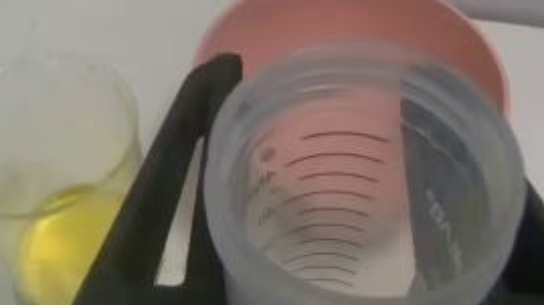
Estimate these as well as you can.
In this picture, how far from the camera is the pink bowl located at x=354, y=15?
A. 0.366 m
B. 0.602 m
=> A
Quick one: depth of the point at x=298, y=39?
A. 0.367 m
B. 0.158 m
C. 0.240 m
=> A
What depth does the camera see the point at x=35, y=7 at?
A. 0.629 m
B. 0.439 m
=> B
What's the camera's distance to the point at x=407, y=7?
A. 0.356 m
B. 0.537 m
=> A
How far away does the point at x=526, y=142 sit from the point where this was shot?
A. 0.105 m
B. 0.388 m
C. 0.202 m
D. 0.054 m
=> B
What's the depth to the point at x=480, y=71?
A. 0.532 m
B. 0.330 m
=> B
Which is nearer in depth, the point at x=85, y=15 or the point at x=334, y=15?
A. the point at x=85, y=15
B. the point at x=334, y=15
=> B
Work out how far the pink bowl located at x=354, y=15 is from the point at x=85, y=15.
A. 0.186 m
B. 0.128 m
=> A
